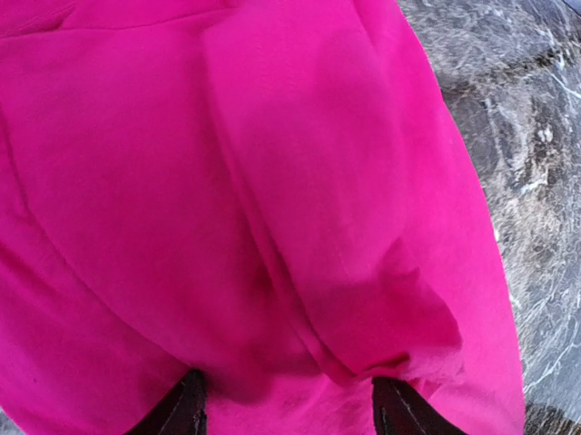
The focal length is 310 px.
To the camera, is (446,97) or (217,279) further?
(446,97)

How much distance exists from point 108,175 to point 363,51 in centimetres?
10.1

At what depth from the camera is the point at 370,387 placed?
0.336 feet

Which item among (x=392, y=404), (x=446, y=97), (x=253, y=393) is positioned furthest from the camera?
(x=446, y=97)

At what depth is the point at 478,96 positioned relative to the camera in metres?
0.136

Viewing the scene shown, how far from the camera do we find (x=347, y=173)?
0.099 m

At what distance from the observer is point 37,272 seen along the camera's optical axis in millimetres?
79

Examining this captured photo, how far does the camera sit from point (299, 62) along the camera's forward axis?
0.100 m

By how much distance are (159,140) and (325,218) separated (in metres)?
0.058

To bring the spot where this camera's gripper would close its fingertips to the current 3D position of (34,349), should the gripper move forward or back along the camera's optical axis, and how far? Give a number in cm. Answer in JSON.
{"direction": "back", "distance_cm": 1.7}

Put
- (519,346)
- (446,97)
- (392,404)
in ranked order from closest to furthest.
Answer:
(392,404), (446,97), (519,346)

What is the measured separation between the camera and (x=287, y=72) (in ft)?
0.322

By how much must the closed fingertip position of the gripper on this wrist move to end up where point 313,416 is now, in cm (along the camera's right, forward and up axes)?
(0.9, 0.8, -2.0)

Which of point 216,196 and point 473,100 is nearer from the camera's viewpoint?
point 216,196

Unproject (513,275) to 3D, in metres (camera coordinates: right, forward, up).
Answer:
(0.137, 0.148, -0.034)

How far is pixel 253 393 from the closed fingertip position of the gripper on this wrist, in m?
0.013

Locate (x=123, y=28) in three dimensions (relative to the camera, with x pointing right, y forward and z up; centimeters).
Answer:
(-5.7, 8.7, 6.8)

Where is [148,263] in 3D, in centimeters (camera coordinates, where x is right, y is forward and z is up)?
(-4.1, 8.8, -1.4)

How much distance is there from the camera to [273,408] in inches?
3.77

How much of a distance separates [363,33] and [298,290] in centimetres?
10.2

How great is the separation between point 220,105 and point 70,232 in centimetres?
6.3

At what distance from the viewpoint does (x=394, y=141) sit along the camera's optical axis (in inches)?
4.13

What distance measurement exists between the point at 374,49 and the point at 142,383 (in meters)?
0.149

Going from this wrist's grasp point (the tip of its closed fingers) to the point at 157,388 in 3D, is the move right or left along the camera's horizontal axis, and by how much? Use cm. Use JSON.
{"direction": "left", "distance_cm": 4.4}

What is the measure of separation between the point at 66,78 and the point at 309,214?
0.315ft

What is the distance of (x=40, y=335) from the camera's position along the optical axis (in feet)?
0.252
